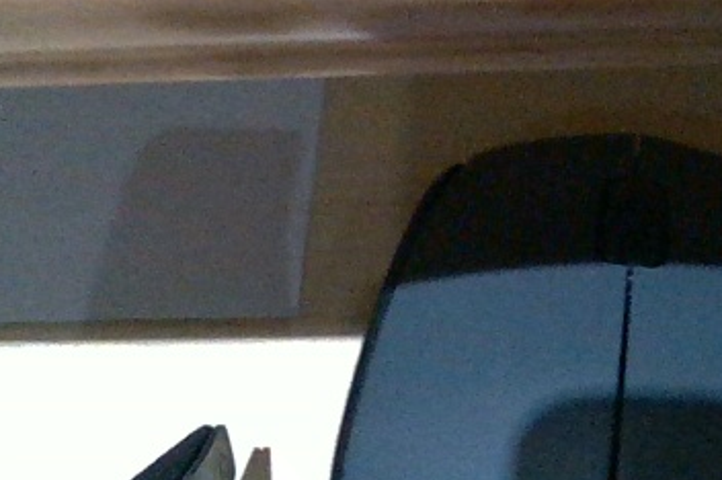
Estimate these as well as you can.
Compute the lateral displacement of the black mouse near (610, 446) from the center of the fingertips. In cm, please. right by 0.6
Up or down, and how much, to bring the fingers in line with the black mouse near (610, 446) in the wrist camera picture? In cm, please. up by 1.2
